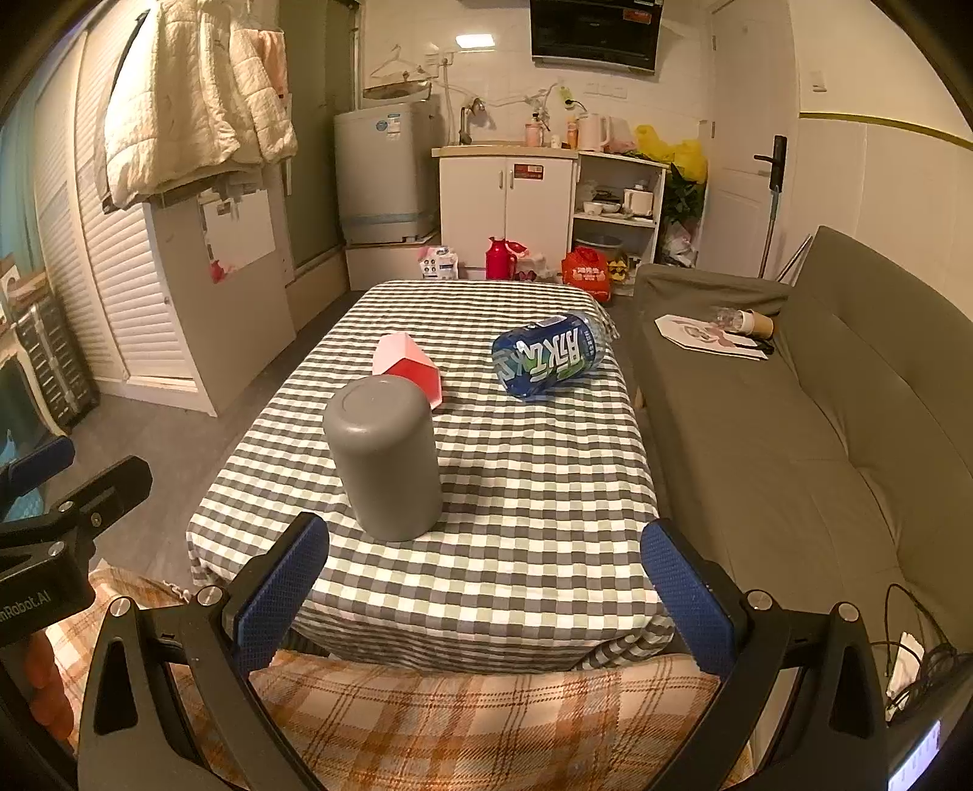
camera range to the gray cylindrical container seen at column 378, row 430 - 20 cm
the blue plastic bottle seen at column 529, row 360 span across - 6 cm
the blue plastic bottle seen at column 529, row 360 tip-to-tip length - 13 cm
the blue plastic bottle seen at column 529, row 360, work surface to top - 6 cm
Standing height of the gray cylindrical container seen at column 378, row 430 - 10 cm
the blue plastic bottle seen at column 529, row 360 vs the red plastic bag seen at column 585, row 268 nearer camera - the blue plastic bottle
